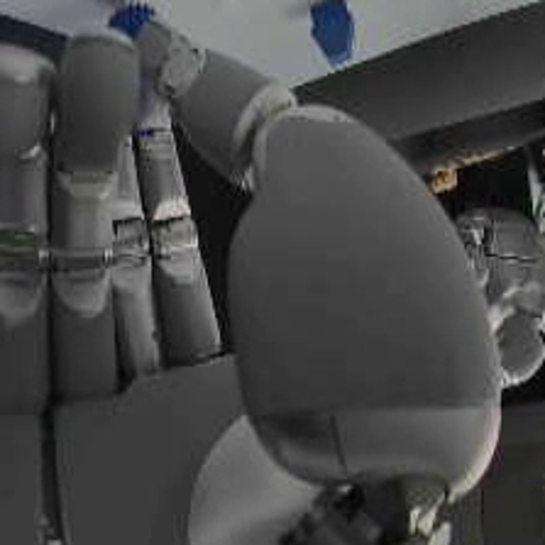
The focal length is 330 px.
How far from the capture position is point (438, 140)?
1170 mm

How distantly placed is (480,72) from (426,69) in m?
0.080

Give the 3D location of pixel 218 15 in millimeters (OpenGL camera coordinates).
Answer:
(-23, 95, -130)

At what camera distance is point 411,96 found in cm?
33.7

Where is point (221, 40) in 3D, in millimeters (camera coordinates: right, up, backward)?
(-25, 97, -150)

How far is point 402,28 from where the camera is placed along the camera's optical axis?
169 mm

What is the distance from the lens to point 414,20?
0.527 feet

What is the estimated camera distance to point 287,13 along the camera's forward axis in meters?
0.139

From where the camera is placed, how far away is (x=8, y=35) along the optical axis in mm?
98

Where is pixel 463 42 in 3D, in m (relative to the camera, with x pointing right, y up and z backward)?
(0.161, 0.136, -0.214)

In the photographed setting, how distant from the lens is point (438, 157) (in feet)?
3.870

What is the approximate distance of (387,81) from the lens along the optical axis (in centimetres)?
28.1

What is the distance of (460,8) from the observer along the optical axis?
149 millimetres

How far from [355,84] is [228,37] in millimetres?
162
